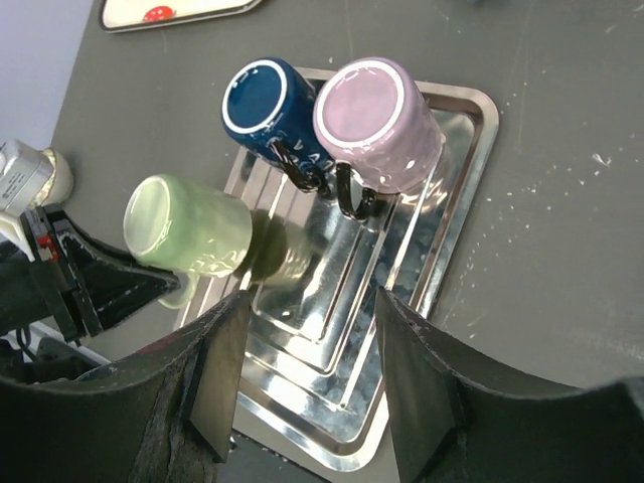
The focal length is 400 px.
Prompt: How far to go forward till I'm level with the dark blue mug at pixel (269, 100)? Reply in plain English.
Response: In the gripper's forward direction, the gap from the tips to the dark blue mug at pixel (269, 100) measures 23.4 centimeters.

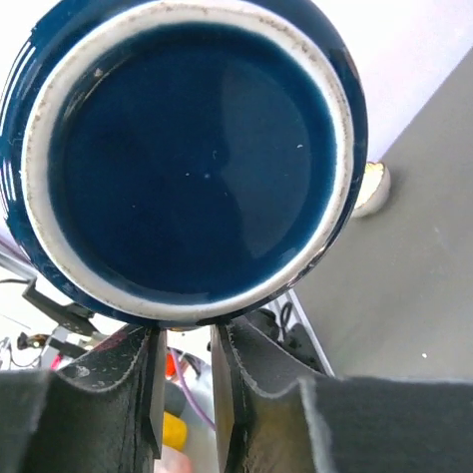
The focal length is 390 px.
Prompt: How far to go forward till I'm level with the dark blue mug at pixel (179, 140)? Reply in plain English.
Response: In the gripper's forward direction, the gap from the tips to the dark blue mug at pixel (179, 140) measures 0.5 centimeters.

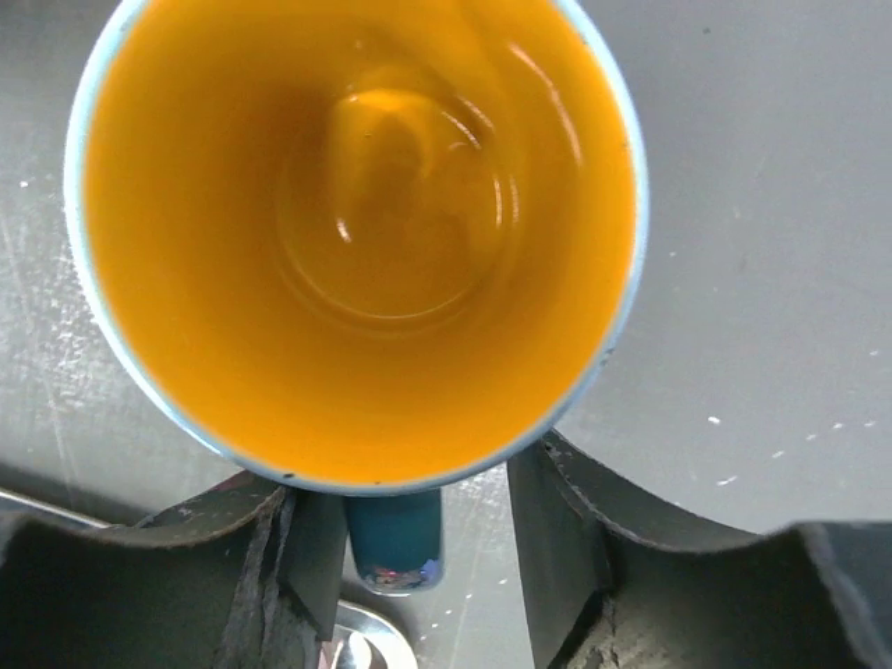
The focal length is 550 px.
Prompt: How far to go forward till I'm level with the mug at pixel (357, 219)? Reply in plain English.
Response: In the gripper's forward direction, the gap from the tips to the mug at pixel (357, 219) measures 4.2 centimeters.

